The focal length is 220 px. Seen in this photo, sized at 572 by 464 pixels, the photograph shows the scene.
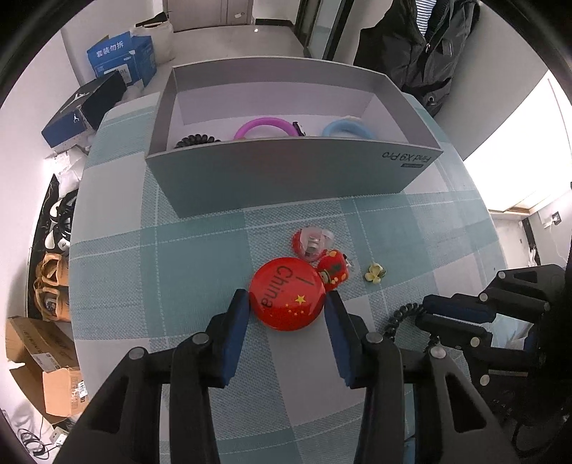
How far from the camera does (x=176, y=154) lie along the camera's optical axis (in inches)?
3.18

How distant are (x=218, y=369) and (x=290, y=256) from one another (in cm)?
8.7

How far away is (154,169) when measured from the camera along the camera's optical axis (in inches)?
3.31

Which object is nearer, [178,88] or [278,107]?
[178,88]

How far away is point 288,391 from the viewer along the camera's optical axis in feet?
0.364

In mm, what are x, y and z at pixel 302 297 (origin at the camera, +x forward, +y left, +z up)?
(114, -9, -29)

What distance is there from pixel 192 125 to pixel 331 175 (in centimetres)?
12.8

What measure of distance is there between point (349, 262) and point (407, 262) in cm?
5.2

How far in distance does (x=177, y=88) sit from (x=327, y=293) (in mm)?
178

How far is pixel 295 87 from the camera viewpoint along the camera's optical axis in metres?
0.151

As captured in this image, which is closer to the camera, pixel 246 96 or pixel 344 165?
pixel 344 165

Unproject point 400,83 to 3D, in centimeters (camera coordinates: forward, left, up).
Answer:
(32.1, -23.9, 33.3)

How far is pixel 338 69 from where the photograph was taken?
0.447 feet

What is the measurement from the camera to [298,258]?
126 millimetres

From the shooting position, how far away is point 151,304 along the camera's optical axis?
4.48 inches

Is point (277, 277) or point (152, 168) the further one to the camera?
point (277, 277)

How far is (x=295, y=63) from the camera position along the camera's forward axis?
12.8 centimetres

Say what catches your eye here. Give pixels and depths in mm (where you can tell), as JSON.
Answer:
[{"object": "grey box", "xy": [286, 171], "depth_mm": 115}, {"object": "large red badge", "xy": [288, 299], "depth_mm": 114}, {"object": "checked desk", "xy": [179, 257], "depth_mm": 127}, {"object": "black coil tie", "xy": [197, 140]}, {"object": "red charm", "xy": [333, 273], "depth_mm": 123}, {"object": "little yellow flower", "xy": [374, 274], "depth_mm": 140}]
